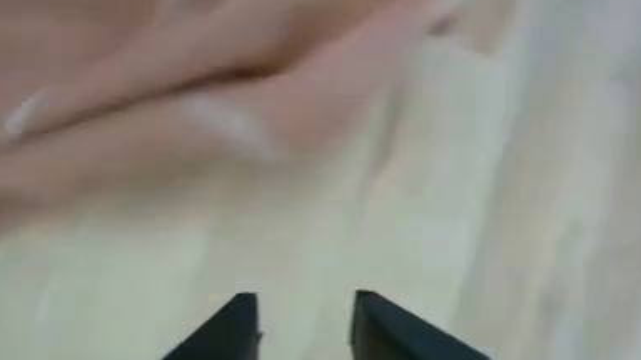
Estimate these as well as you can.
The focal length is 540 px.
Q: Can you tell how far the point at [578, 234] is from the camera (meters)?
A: 0.214 meters
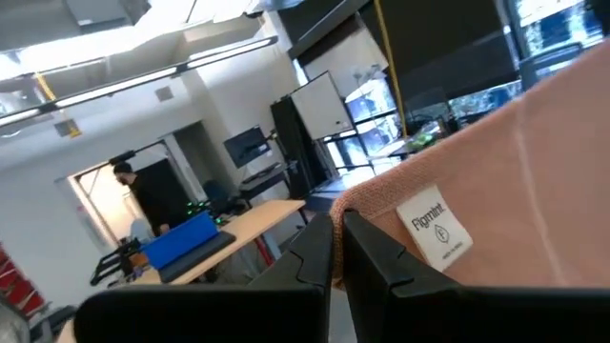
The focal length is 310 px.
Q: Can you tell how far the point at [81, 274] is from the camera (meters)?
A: 3.709 meters
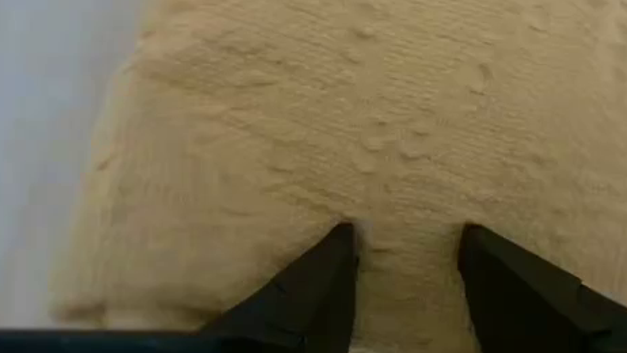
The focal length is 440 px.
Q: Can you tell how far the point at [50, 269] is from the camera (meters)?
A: 0.119 meters
